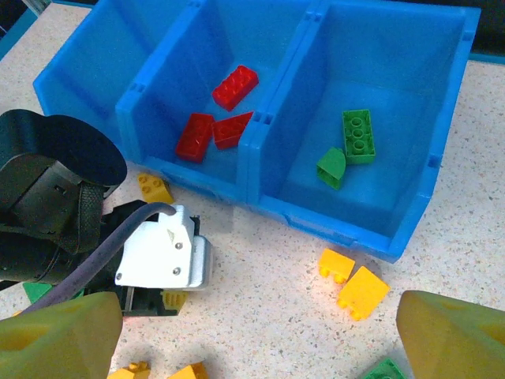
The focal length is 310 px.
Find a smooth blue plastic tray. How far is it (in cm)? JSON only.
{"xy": [328, 46], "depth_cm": 37.3}
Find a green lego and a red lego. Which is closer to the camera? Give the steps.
Green lego: at (360, 150), depth: about 34.9 cm
Red lego: at (241, 82), depth: about 42.9 cm
Comparison: 34.9 < 42.9
Closer to the camera: green lego
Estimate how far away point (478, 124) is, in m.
0.36
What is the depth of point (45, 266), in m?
0.22
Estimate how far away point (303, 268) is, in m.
0.34
